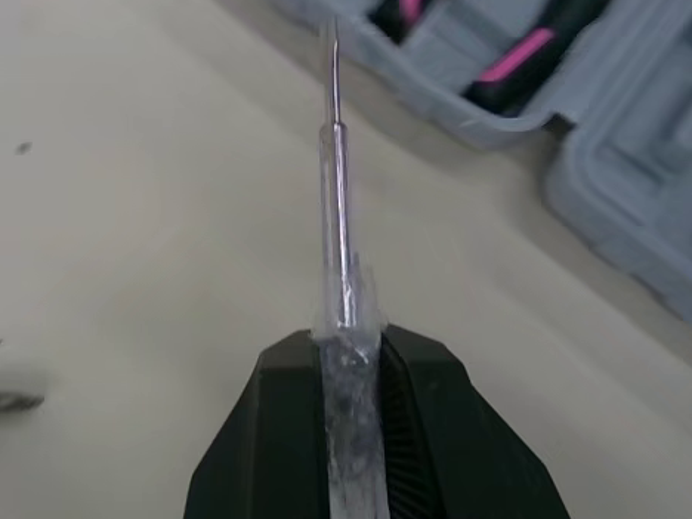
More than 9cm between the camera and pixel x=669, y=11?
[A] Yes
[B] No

A

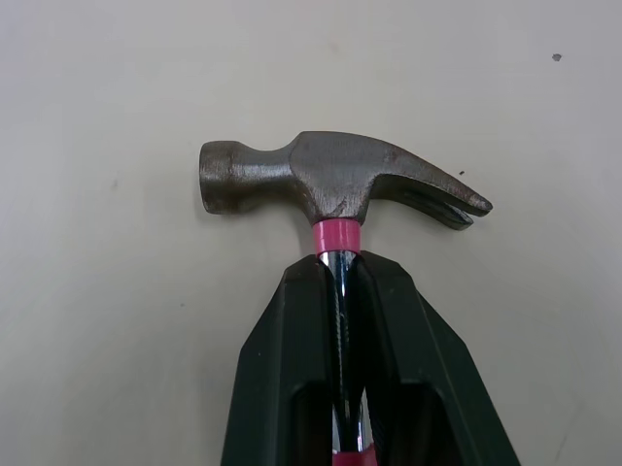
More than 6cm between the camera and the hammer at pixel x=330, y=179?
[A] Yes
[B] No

A

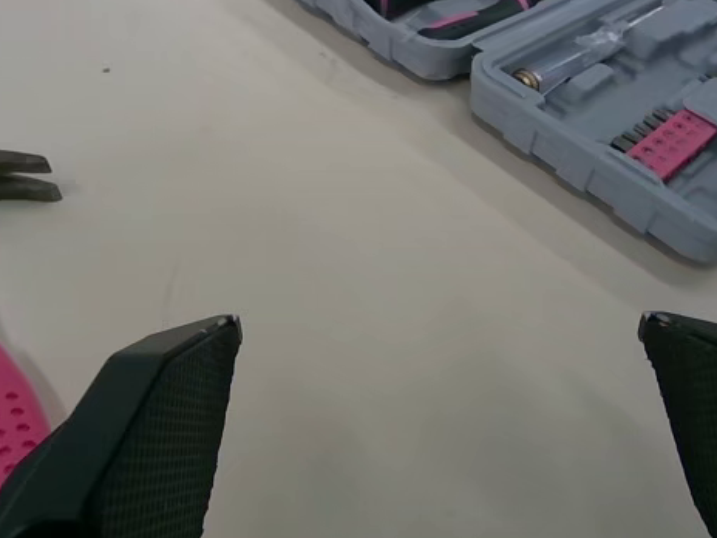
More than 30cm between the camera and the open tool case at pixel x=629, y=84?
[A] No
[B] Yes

A

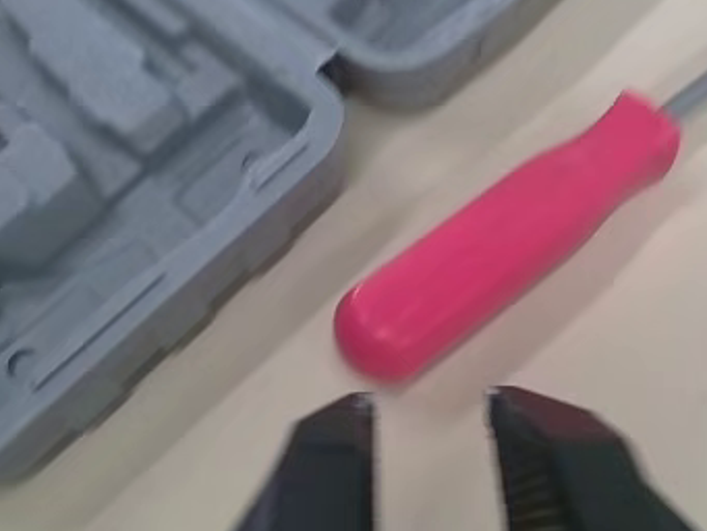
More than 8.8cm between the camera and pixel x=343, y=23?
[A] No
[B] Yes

B

